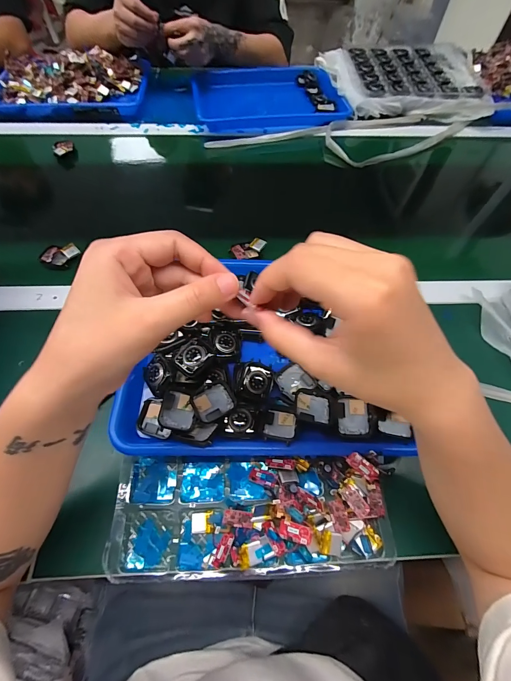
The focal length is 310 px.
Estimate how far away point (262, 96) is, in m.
0.673
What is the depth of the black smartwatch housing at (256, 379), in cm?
34.1
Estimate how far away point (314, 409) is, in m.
0.318
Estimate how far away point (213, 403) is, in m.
0.310
